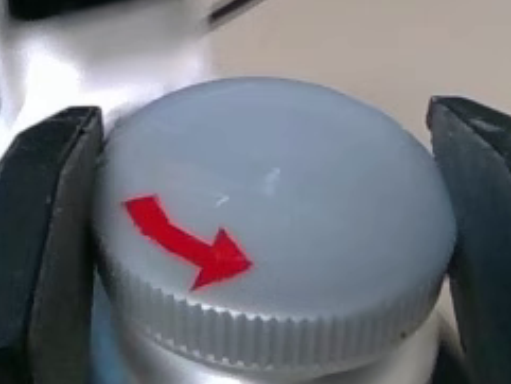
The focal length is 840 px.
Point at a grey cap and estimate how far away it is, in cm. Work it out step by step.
Pixel: (276, 221)
Opposite edges: (96, 212), (454, 236)
Apparent size = √((454 - 96)² + (236 - 212)²) = 359 px
True size ≈ 4.7 cm
Distance = focal length × true size / apparent size = 840 × 4.7 / 359 = 11.0 cm
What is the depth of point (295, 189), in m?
0.115
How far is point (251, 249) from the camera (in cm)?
10.6
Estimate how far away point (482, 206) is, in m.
0.108
